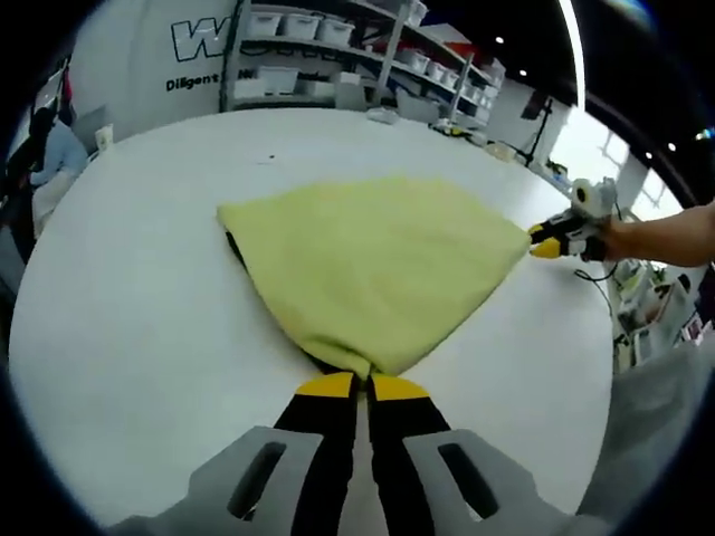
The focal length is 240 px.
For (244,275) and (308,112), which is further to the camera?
(308,112)

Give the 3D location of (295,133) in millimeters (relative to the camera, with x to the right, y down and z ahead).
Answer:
(-149, -300, 458)

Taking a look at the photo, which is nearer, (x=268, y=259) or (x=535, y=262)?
(x=268, y=259)

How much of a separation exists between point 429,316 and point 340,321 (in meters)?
0.07

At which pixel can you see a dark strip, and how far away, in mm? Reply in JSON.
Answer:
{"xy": [235, 247], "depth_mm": 172}

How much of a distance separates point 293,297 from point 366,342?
0.174 feet

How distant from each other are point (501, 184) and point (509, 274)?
0.46m

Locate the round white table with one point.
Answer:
(134, 313)

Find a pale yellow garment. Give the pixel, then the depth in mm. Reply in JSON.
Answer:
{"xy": [370, 262], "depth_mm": 189}

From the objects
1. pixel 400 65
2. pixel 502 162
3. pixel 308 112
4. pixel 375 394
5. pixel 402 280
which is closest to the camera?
pixel 375 394

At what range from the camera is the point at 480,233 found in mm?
273

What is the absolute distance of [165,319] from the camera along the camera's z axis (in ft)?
0.38

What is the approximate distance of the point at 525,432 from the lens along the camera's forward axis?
4.24 inches

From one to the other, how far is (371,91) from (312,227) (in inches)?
110.80

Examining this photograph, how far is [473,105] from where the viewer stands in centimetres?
345.5

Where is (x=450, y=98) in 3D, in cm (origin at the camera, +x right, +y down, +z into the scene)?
(151.0, -286.3, 308.0)

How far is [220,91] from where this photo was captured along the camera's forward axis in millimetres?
1488

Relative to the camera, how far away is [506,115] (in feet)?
12.51

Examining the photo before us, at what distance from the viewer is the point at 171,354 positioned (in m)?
0.10

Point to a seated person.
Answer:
[50, 155]

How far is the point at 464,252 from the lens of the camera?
0.778 ft
